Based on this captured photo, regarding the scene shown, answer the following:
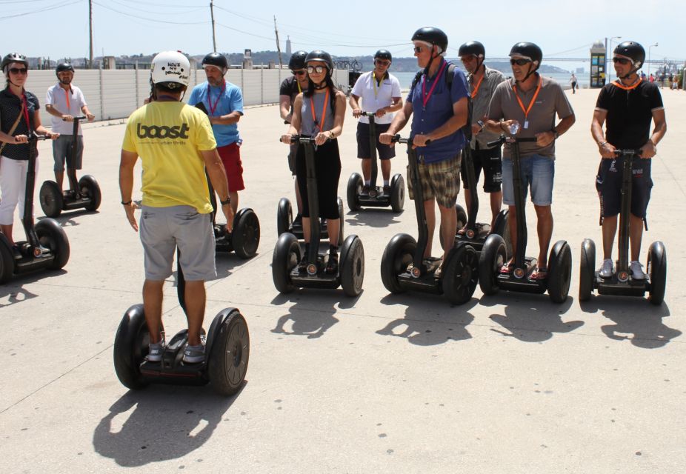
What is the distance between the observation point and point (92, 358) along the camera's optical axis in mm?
4973

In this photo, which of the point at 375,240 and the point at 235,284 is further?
the point at 375,240

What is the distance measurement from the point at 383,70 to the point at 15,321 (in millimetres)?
5375

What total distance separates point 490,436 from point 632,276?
8.17 ft

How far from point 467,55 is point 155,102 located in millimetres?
3917

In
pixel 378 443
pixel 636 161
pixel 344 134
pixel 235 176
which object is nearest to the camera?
pixel 378 443

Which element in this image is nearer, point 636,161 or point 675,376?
point 675,376

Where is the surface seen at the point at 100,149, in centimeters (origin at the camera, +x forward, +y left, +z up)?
(1730, 550, 199)

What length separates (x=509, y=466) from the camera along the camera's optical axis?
3.50 metres

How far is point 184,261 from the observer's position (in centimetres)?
422

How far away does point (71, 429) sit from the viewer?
3971 millimetres

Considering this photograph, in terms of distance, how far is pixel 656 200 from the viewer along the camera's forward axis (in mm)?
9977

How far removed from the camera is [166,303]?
240 inches

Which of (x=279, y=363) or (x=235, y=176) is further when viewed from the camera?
(x=235, y=176)

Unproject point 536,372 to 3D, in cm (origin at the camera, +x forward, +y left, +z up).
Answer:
(458, -116, -82)

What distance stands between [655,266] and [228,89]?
4216 mm

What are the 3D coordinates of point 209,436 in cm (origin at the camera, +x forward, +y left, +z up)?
(387, 68, -101)

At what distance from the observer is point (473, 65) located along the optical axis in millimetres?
7250

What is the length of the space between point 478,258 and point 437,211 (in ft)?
11.1

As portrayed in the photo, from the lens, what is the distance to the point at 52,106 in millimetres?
9625

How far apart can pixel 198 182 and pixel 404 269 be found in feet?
7.96

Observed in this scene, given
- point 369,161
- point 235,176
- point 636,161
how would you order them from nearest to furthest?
point 636,161 → point 235,176 → point 369,161

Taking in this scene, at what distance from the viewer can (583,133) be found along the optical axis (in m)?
20.1
